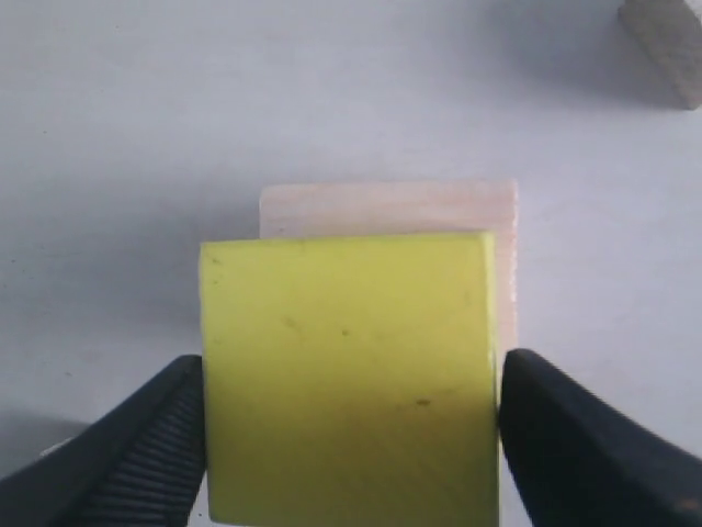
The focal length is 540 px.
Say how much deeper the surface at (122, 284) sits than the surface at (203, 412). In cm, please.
18.4cm
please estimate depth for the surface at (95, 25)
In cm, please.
28.7cm
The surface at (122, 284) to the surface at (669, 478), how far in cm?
27.3cm
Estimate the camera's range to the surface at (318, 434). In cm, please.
10.6cm
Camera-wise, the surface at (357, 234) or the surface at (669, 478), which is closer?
The surface at (669, 478)
